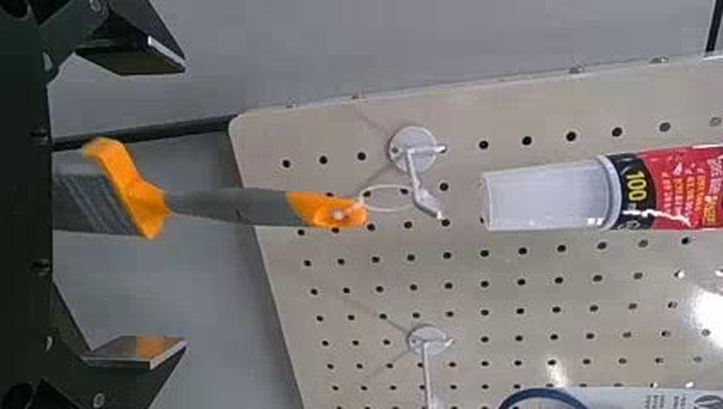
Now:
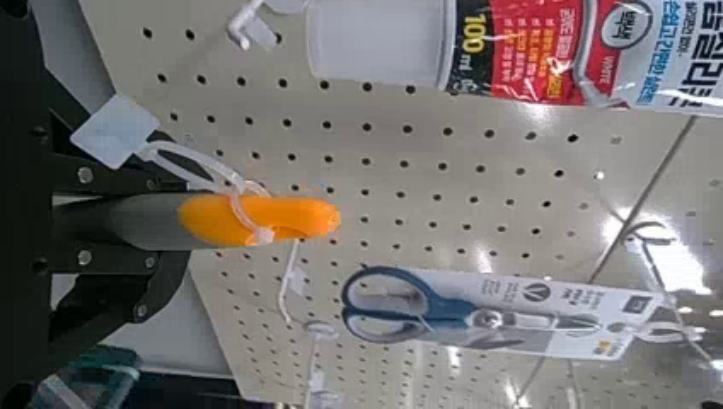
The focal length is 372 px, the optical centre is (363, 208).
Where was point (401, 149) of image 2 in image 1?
[518, 268]
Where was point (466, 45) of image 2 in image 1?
[631, 196]
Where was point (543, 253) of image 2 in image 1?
[677, 354]
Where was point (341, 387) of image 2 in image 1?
out of view
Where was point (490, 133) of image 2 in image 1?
[603, 244]
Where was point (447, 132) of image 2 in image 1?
[561, 248]
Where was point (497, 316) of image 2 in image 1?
out of view
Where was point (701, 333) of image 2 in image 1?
out of view
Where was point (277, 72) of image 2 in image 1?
[403, 216]
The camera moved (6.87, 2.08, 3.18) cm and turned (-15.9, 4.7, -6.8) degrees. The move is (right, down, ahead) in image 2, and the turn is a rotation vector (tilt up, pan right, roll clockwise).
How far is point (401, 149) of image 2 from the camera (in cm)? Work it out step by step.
In image 1: (518, 268)
Lens distortion: small
With the camera's turn undone = (518, 268) rotated by (15.9, -4.7, 6.8) degrees = (480, 179)
Shift in x = 480 - 401 = 79 px
Pixels from centre = 480 - 363 = 117 px
Depth = (focal length * move right - pixels from centre * move ahead) / shift = (372 * 6.87 - 117 * 3.18) / 79 = (2555.64 - 372.06) / 79 = 2183.58 / 79 = 27.6 cm
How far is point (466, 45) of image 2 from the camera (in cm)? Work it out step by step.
In image 1: (631, 196)
Lens distortion: small
With the camera's turn undone = (631, 196) rotated by (15.9, -4.7, 6.8) degrees = (601, 123)
Shift in x = 601 - 466 = 135 px
Pixels from centre = 601 - 363 = 238 px
Depth = (focal length * move right - pixels from centre * move ahead) / shift = (372 * 6.87 - 238 * 3.18) / 135 = (2555.64 - 756.84) / 135 = 1798.8 / 135 = 13.3 cm
